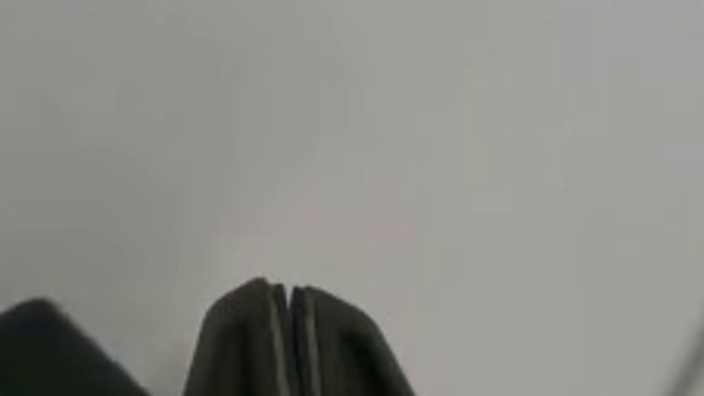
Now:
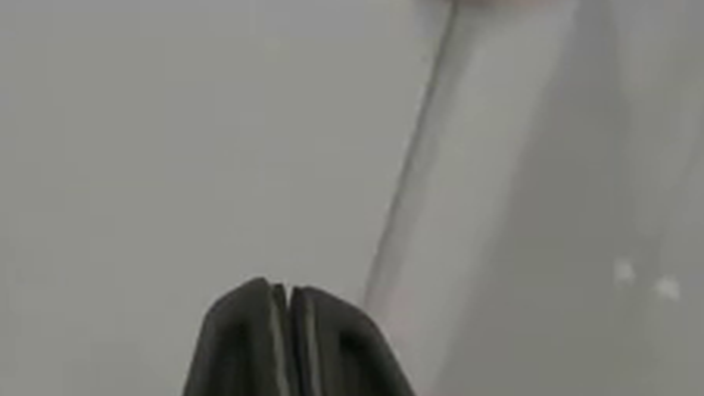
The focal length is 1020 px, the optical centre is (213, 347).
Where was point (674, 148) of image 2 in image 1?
out of view
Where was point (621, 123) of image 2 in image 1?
out of view
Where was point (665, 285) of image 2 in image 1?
out of view
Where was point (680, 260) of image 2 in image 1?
out of view
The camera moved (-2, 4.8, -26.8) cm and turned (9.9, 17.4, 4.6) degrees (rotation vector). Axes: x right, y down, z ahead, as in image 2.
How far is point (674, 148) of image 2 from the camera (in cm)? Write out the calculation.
In image 1: out of view, so can't triangulate
Estimated depth ≈ 109.8 cm
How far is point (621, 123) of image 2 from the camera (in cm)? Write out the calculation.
In image 1: out of view, so can't triangulate
Estimated depth ≈ 111.0 cm
